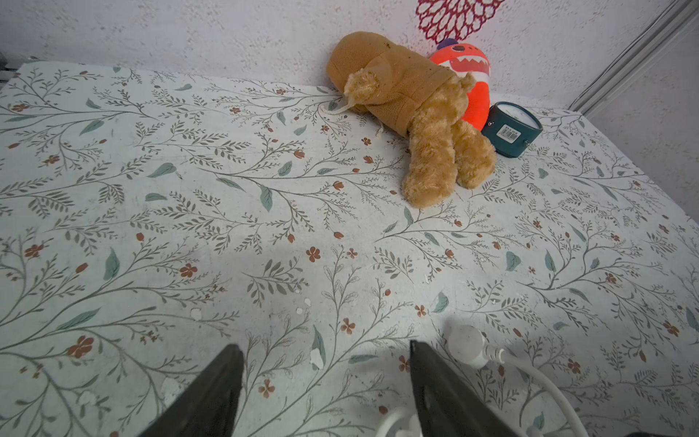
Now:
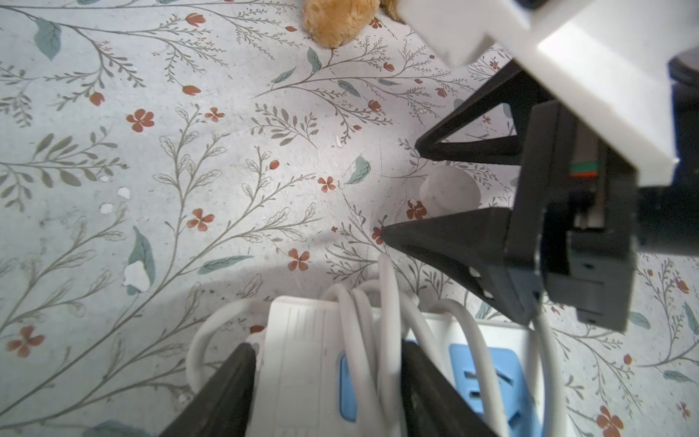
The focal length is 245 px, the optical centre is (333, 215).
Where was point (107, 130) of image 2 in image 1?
[297, 259]
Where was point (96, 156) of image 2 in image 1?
[293, 276]
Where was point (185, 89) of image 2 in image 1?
[335, 234]
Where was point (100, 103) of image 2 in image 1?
[292, 241]
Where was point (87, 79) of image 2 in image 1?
[286, 225]
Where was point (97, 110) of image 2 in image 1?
[291, 246]
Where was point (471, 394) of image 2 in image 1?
out of view
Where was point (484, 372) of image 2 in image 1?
out of view
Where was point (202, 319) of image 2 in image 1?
[351, 394]
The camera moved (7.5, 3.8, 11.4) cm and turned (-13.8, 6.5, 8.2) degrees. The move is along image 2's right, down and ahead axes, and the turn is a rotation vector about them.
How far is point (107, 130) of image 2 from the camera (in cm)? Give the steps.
Same point in image 1: (297, 259)
Lens distortion: small
Corrected for the turn = (297, 259) rotated by (13.8, -6.5, -8.2) degrees = (271, 207)
Shift in x = 271 - 107 = 164 px
Pixels from centre = 271 - 333 = -62 px
Depth = (focal length × move right - pixels from centre × move ahead) / shift = (245 × 7.5 - (-62) × 11.4) / 164 = (1837.5 - (-706.8)) / 164 = 2544.3 / 164 = 15.5 cm
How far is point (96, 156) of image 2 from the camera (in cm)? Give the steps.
Same point in image 1: (293, 276)
Lens distortion: small
Corrected for the turn = (293, 276) rotated by (13.8, -6.5, -8.2) degrees = (271, 224)
Shift in x = 271 - 96 = 175 px
Pixels from centre = 271 - 333 = -62 px
Depth = (focal length × move right - pixels from centre × move ahead) / shift = (245 × 7.5 - (-62) × 11.4) / 175 = (1837.5 - (-706.8)) / 175 = 2544.3 / 175 = 14.5 cm
